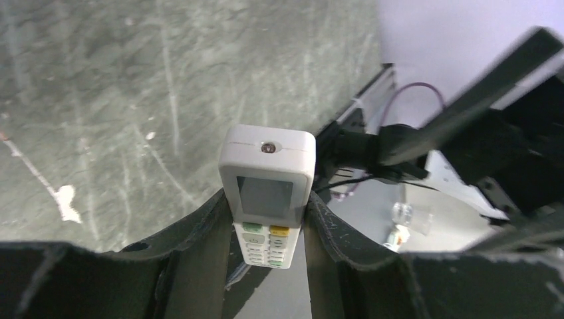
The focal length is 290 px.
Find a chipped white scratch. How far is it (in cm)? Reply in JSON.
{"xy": [63, 195], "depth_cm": 21.6}
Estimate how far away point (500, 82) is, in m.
0.175
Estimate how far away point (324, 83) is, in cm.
46.2
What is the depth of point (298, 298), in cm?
49.4
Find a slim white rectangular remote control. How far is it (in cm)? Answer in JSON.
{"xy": [267, 159], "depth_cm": 10.1}
